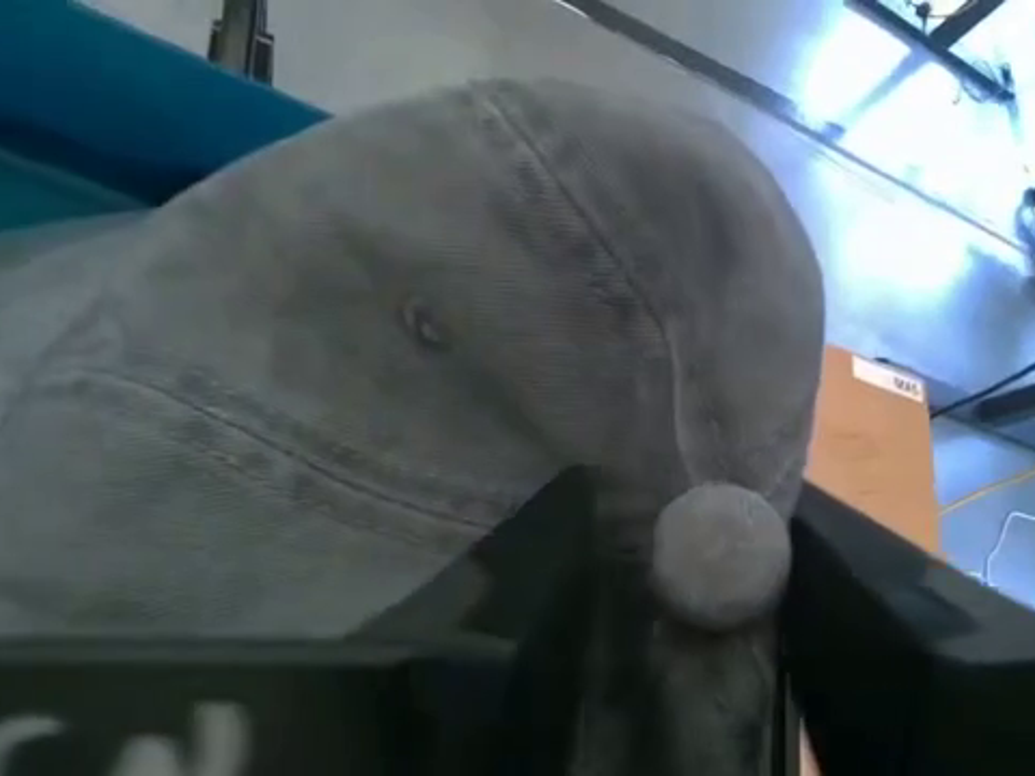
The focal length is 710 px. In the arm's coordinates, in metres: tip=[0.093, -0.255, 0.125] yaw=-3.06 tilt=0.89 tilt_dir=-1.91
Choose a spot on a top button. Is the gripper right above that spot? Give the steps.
Top button: pixel (721, 542)
Spot straight below the gripper: (687, 508)
Offset right in the image ≈ -0.011 m (measured parallel to the ground, though from here the point appears right of the landing spot)
Offset up in the image ≈ -0.011 m
Image right, in the arm's axes = (cos(yaw), sin(yaw)) = (cos(-3.06), sin(-3.06)) = (-0.997, -0.082)
Image up, in the arm's axes = (-sin(yaw), cos(yaw)) = (0.082, -0.997)
Move = offset right * image right + offset up * image up = -0.011 * (-0.997, -0.082) + (-0.011) * (0.082, -0.997) = (0.010, 0.012) m
Target = tip + move = (0.093, -0.255) + (0.010, 0.012) = (0.103, -0.243) m
Length of the move = sqrt(0.010^2 + 0.012^2) = 0.016 m
Lined up (within 0.02 m)? 0.016 < 0.02, so yes
